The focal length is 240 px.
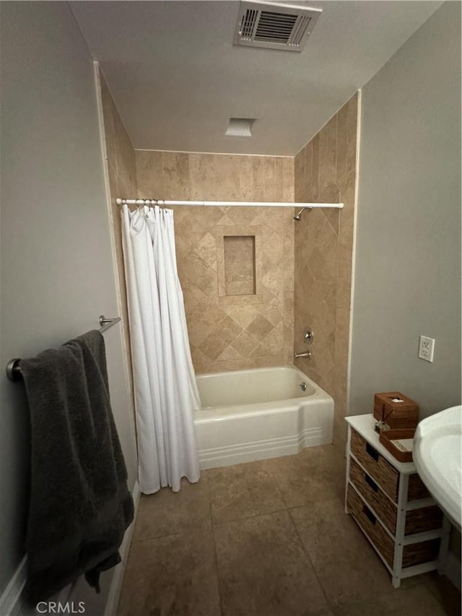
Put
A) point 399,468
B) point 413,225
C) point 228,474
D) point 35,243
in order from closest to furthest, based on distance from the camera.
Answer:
point 35,243 < point 399,468 < point 413,225 < point 228,474

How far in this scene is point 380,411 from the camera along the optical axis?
1193 millimetres

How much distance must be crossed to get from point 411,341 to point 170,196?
217 cm

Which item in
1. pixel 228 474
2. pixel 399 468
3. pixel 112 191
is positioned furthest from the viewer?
pixel 228 474

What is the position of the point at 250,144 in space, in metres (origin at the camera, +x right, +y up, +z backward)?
(0.17, 1.43, -2.06)

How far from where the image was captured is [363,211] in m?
1.51

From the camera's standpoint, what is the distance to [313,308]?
85.1 inches

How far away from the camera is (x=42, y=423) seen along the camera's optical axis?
575 mm

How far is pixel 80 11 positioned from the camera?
964mm

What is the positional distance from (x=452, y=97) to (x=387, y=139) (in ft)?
1.15

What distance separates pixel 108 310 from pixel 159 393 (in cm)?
64

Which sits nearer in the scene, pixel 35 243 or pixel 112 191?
pixel 35 243

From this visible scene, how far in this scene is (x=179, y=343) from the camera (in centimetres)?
154

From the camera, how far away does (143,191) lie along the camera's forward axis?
2.18 meters

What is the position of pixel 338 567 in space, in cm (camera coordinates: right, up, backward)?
(52, -126, -115)

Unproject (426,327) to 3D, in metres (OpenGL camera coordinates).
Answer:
(0.93, -0.09, -1.12)

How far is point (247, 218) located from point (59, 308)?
195cm

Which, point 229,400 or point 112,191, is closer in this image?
point 112,191

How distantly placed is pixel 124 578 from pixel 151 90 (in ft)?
8.57

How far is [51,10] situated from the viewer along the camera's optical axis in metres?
0.83

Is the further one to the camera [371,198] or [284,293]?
[284,293]

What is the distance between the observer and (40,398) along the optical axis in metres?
0.58

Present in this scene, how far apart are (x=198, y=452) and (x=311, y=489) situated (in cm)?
80
